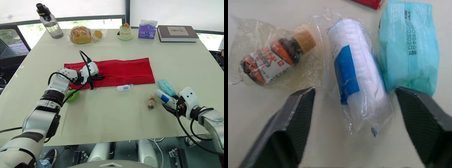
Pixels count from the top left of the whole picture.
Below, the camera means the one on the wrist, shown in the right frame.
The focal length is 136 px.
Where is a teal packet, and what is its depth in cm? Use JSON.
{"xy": [410, 45], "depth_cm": 11.1}
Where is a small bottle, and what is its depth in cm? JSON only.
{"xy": [277, 61], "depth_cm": 11.8}
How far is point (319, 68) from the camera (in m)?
0.13
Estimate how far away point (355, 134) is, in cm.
10.5
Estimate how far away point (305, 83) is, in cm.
12.6
